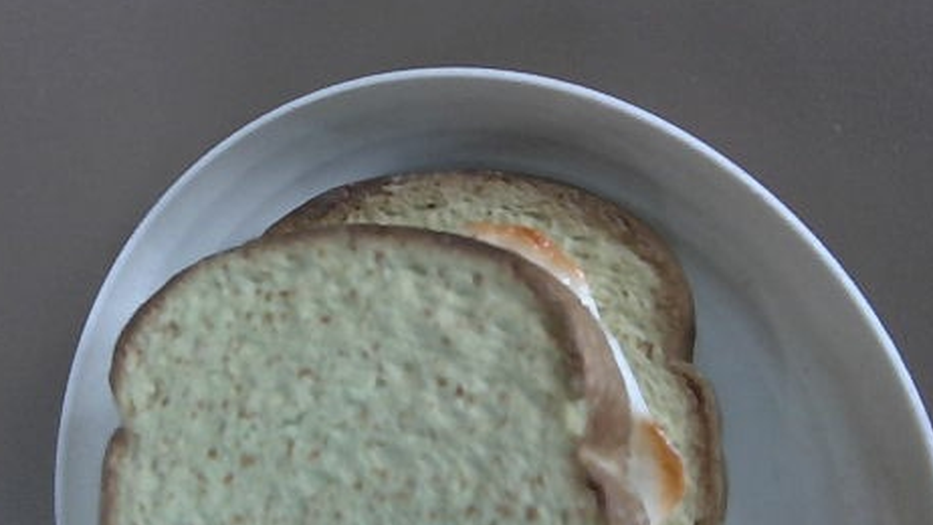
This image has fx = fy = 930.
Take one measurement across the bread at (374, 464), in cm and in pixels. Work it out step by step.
Real span ≈ 9.8 cm
Edges: (106, 464), (629, 464)
Span in the image = 629 − 106 = 523 px
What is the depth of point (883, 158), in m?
0.19
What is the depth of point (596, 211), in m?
0.19
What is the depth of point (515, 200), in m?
0.20
